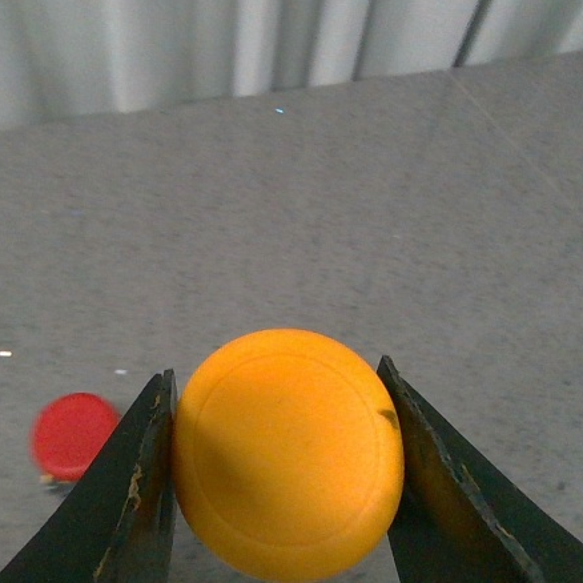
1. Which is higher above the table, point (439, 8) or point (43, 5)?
point (43, 5)
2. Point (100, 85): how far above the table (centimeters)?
3.3 cm
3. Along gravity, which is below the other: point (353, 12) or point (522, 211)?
point (522, 211)
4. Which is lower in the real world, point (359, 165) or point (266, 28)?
point (359, 165)
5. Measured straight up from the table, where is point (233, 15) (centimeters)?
8.3 cm
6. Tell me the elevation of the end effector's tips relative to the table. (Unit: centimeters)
20.6 cm
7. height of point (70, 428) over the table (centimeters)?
7.4 cm
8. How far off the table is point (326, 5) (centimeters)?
8.8 cm
